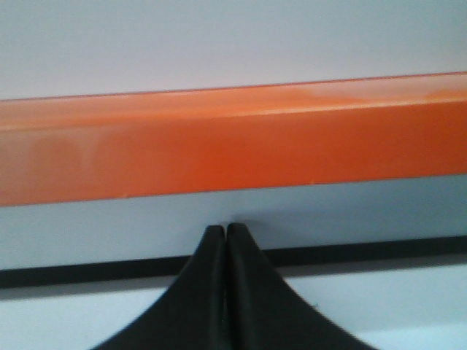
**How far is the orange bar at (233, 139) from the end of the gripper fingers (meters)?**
0.04

